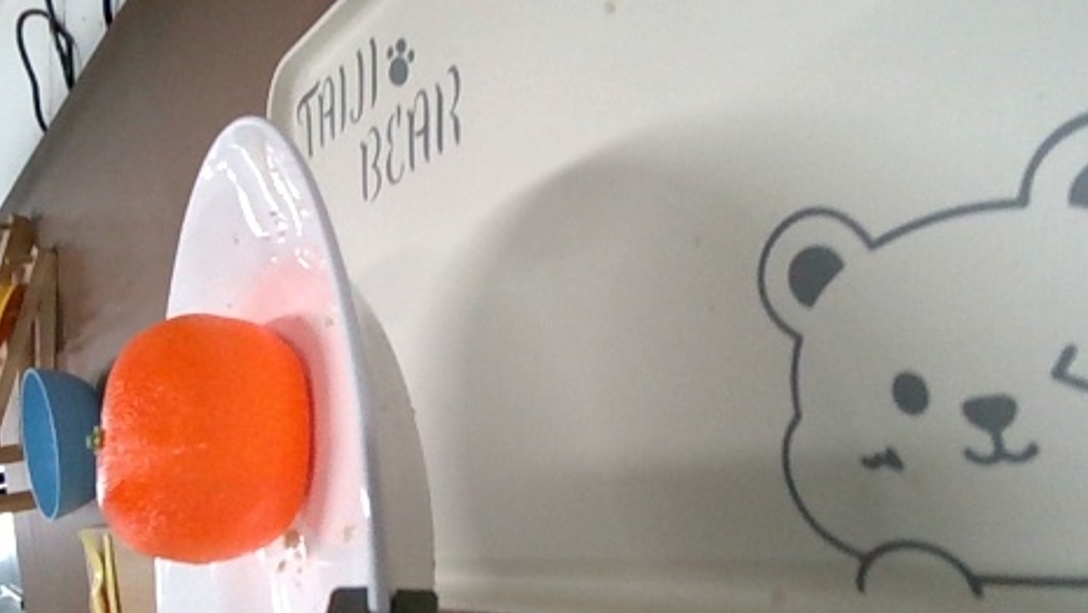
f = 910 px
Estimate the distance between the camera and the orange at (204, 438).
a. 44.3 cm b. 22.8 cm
b
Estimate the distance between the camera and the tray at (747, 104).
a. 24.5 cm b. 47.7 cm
a
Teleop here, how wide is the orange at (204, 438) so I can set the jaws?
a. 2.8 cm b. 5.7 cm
b
